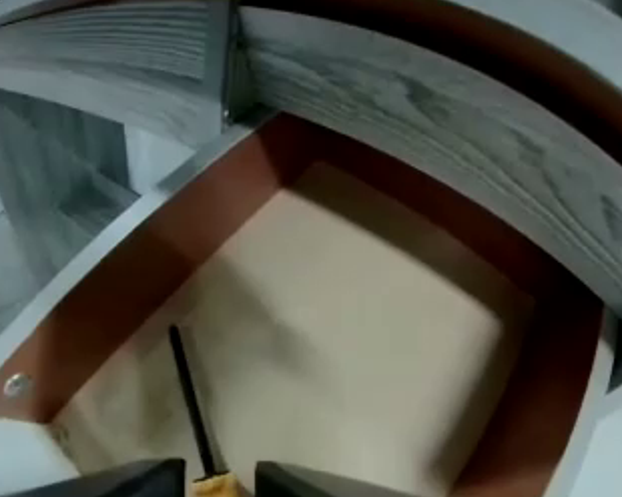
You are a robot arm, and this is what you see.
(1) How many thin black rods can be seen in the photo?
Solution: There is one thin black rod.
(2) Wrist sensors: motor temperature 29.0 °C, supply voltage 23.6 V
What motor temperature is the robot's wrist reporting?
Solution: The motor temperature is 29.0 °C.
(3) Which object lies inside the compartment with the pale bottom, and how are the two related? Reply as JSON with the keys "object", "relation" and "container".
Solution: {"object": "thin black rod with a yellow-orange end", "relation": "in", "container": "open drawer"}
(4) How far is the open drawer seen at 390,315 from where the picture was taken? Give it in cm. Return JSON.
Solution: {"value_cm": 16.3}
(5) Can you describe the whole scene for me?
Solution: A wide-angle view looks down into an open drawer with reddish-brown inner sides and a pale beige bottom. A thin black rod with a yellow-orange end is near the dark gripper fingers at the bottom edge. Around the drawer is furniture with a grey wood-grain finish and white edges.
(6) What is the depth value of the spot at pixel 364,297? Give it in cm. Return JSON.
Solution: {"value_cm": 16.7}
